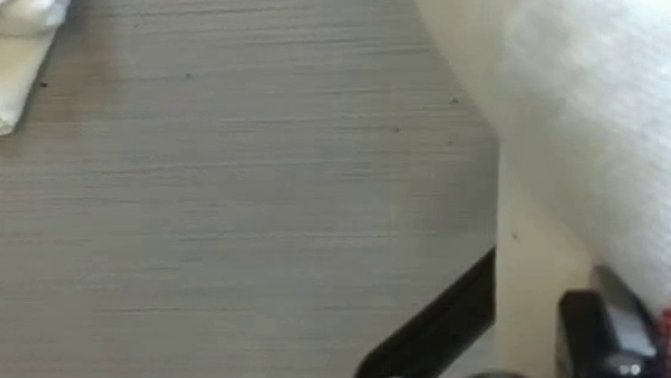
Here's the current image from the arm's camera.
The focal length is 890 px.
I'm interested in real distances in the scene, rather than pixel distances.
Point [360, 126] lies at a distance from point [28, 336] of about 24.2cm.
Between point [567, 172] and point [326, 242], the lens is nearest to point [567, 172].
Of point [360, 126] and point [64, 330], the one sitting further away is point [64, 330].
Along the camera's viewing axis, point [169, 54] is 45.0cm out.
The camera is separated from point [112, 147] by 47.9cm.
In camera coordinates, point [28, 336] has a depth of 54.5cm.
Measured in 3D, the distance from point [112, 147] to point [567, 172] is 36.5cm.
